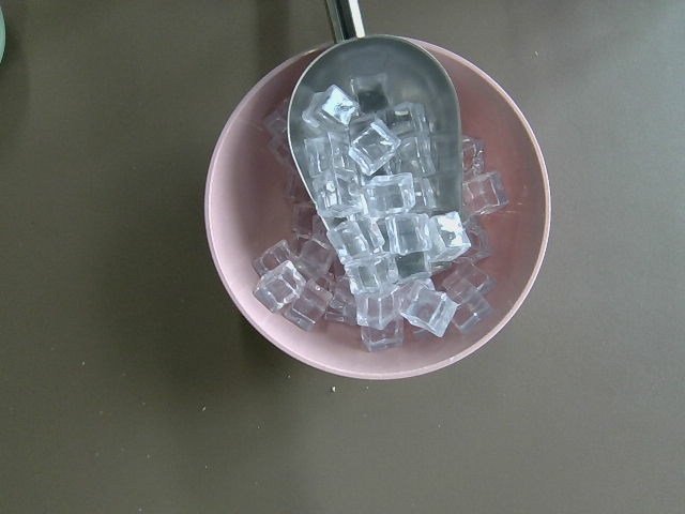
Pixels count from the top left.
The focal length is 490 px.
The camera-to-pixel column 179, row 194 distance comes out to 380 mm.
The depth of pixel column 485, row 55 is 389 mm.
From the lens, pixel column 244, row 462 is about 371 mm away.
